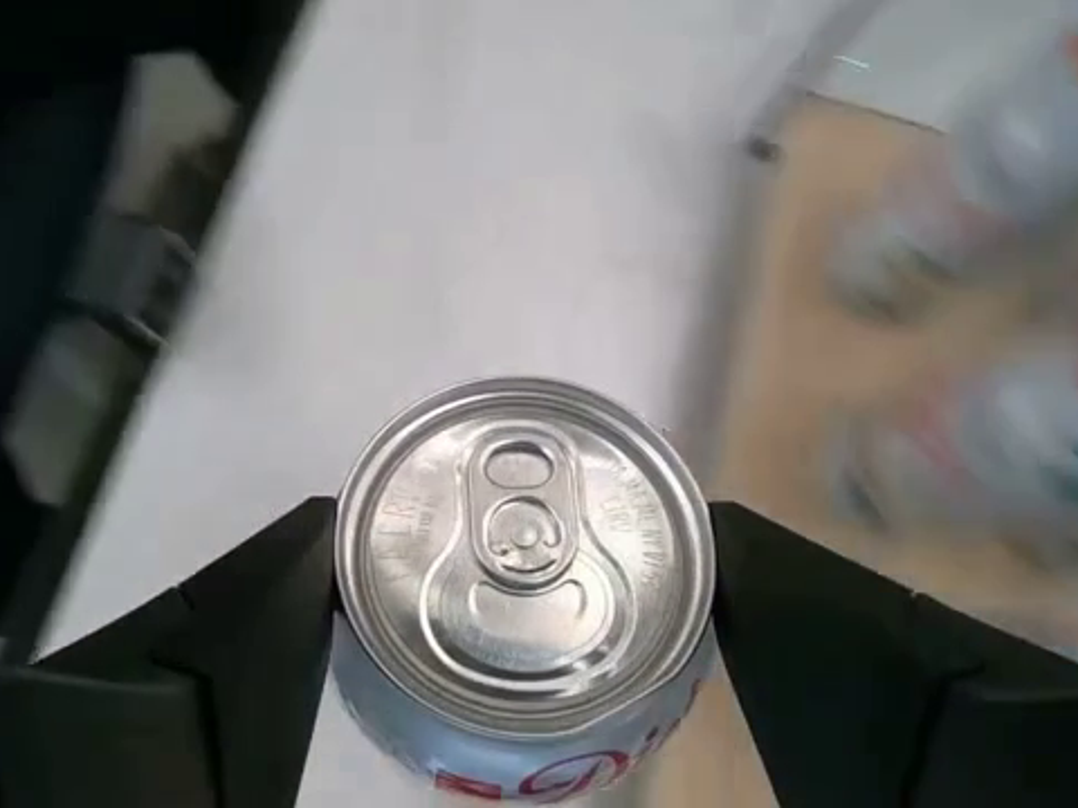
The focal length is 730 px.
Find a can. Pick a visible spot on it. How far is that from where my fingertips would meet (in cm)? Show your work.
Where the fingertips would meet: pixel (527, 532), depth ≈ 10.9 cm
Can: pixel (1047, 147), depth ≈ 19.7 cm
Ahead = object depth − fingertip depth = 19.7 − 10.9 = 8.8 cm
Right of the fingertips ≈ 15.1 cm
Down from the fingertips ≈ -9.0 cm
Straight-line distance = √(ahead² + right² + down²) = √(8.8² + 15.1² + (-9.0)²) = 19.7 cm
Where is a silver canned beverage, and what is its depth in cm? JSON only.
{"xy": [524, 652], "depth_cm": 9.3}
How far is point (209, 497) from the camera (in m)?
0.334
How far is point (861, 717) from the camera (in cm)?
6.9
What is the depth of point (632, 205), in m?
0.375
